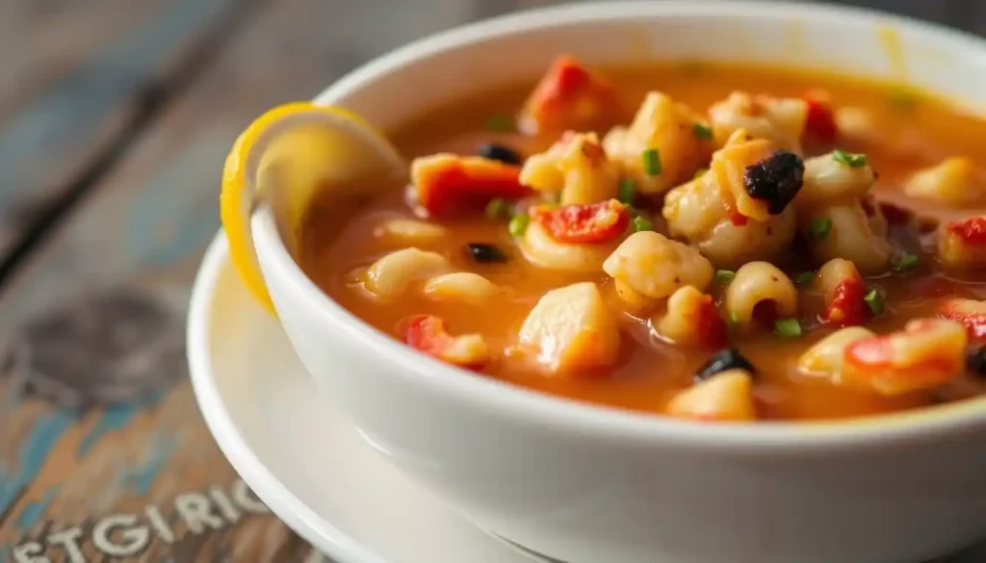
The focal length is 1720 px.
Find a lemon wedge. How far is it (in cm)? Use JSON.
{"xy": [296, 172], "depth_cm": 39.1}
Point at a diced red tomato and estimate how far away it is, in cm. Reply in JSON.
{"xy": [463, 183], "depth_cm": 39.7}
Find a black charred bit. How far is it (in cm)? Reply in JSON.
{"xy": [775, 179], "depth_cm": 35.4}
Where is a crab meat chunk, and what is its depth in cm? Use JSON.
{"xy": [907, 358], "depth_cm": 31.7}
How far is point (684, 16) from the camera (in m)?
0.47
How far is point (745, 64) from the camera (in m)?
0.47
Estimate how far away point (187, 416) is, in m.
0.43
